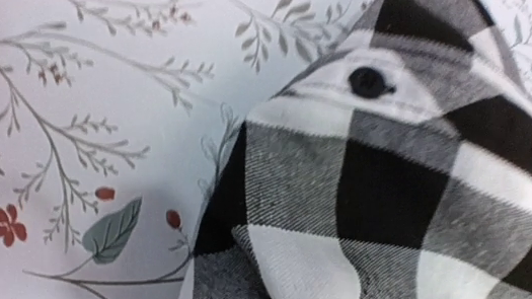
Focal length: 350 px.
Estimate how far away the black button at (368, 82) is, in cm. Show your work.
True span: about 1.2 cm
Edges: (351, 89), (383, 77)
Apparent span = sqrt((383 - 351)^2 + (89 - 77)^2) = 34 px
Depth = focal length * true span / apparent span = 350 * 1.2 / 34 = 12.4 cm
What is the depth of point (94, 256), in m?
0.125
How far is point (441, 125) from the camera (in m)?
0.105
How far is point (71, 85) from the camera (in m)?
0.122
